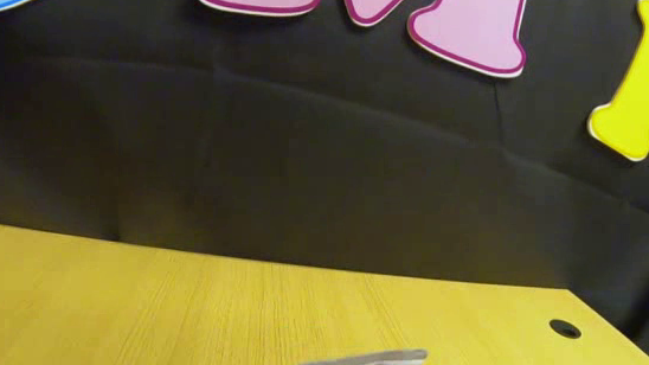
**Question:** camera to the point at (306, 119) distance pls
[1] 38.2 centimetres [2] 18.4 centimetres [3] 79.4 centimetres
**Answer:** [1]

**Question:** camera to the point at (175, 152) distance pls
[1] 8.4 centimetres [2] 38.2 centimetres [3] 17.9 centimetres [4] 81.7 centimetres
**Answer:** [2]

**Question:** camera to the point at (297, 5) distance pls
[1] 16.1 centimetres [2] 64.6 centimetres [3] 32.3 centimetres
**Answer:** [3]

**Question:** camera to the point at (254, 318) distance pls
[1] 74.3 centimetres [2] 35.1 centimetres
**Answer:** [2]

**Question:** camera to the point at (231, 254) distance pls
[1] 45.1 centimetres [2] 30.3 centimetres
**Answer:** [1]

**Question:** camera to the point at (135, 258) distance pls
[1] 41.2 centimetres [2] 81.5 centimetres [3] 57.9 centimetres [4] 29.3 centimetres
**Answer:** [1]

